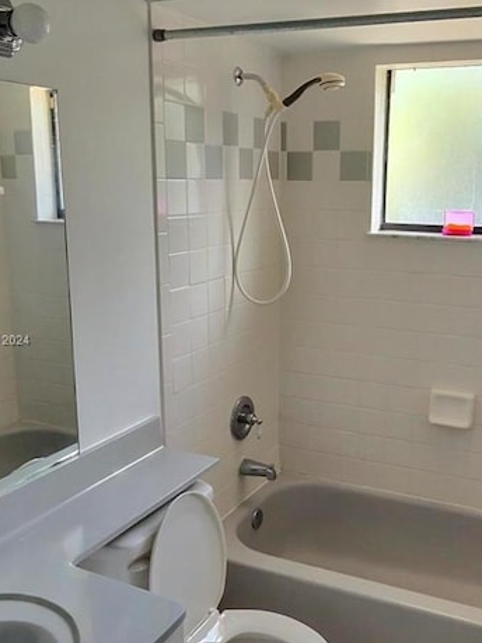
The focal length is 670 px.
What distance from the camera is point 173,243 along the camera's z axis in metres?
2.17

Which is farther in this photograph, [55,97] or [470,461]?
[470,461]

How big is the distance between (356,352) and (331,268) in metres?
0.38

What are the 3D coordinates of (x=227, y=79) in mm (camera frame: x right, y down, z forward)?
(-41, -848, 2380)

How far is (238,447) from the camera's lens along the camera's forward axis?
2.67m

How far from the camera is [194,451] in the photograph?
238 cm

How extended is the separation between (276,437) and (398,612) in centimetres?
111

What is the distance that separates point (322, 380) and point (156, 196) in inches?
49.1

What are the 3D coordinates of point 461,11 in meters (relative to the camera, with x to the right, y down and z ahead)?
(0.53, -0.75, 1.59)

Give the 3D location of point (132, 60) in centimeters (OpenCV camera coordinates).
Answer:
(-30, -73, 192)

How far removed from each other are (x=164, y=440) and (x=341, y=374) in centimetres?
99

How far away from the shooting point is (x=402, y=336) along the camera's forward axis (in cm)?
273

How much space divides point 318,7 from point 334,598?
6.03ft

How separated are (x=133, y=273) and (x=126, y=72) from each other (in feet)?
1.83

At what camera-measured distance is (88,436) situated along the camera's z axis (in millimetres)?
1869

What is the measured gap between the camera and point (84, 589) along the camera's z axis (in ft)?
4.64

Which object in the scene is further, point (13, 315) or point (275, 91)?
point (275, 91)

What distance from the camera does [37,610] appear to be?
1356 millimetres

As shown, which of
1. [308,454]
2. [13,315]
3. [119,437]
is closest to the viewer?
[13,315]

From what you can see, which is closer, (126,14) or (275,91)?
(126,14)

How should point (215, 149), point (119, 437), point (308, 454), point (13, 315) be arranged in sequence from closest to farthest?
point (13, 315), point (119, 437), point (215, 149), point (308, 454)

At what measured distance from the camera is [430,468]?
276cm

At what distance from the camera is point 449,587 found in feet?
8.71
